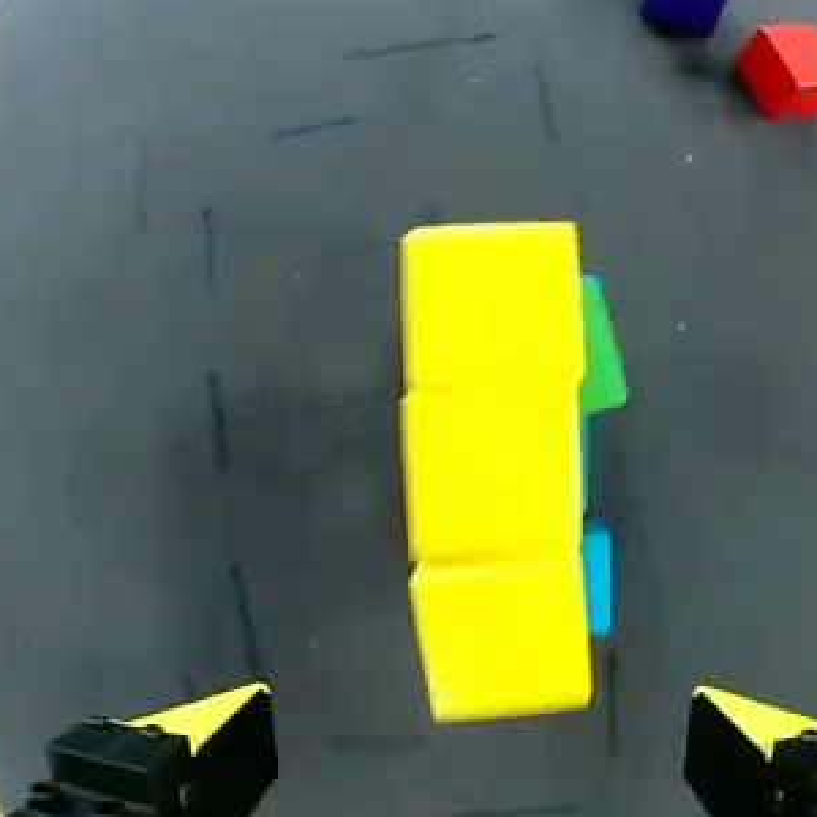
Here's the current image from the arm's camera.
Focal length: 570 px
If we want the small yellow cube at pixel (491, 458) and the purple cube at pixel (679, 12) less likely to touch, which way should the small yellow cube at pixel (491, 458) be nudged sideways in the picture, right or left?
a) right
b) left
Answer: b) left
If this photo were flipped top-to-bottom, would the small yellow cube at pixel (491, 458) appear to the left or right of the purple cube at pixel (679, 12)?
a) right
b) left
Answer: b) left
If a second camera were placed far out along the first camera's view direction, facing back at it, which object would it see as closer, the purple cube at pixel (679, 12) or the small yellow cube at pixel (491, 458)?
a) the small yellow cube
b) the purple cube
Answer: b) the purple cube
If you swept your eyes up from the bottom edge of the picture, which of the small yellow cube at pixel (491, 458) or the purple cube at pixel (679, 12) would you come to first?
a) the purple cube
b) the small yellow cube
Answer: b) the small yellow cube
To tow the red cube at pixel (793, 66) toward the nearer side edge of the picture, do you pull it left?
a) yes
b) no
Answer: b) no
